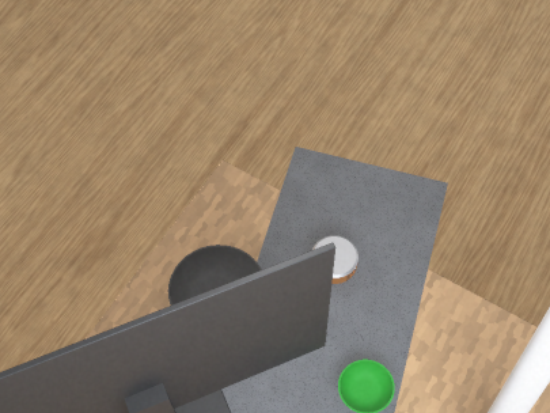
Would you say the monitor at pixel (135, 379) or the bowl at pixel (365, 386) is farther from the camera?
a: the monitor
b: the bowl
b: the bowl
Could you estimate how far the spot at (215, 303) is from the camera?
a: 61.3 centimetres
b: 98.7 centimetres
b: 98.7 centimetres
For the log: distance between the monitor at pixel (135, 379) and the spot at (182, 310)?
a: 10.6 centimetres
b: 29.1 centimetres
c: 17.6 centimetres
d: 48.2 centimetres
c: 17.6 centimetres
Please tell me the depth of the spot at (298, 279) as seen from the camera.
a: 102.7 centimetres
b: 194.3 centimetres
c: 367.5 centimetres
a: 102.7 centimetres
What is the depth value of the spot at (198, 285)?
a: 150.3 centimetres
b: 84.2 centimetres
a: 150.3 centimetres
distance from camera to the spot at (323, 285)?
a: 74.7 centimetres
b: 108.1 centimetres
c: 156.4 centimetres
b: 108.1 centimetres
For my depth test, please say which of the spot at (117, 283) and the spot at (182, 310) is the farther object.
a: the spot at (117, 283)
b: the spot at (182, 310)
a: the spot at (117, 283)
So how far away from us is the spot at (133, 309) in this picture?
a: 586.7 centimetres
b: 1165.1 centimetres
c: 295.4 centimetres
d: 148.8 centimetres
d: 148.8 centimetres
